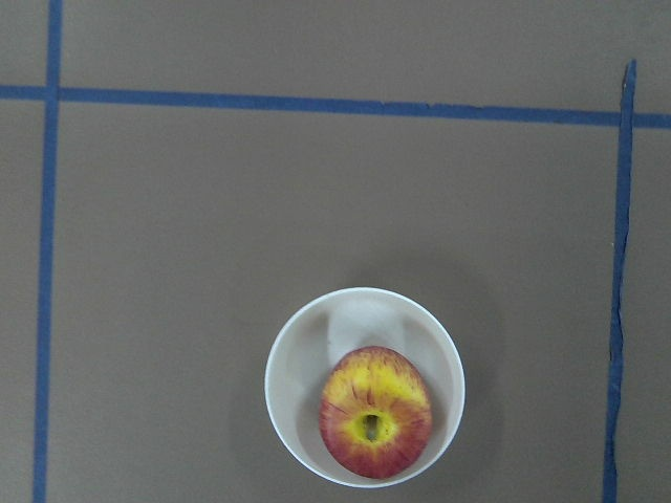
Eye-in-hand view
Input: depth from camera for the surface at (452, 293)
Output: 307 mm
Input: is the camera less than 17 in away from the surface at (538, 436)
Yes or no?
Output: yes
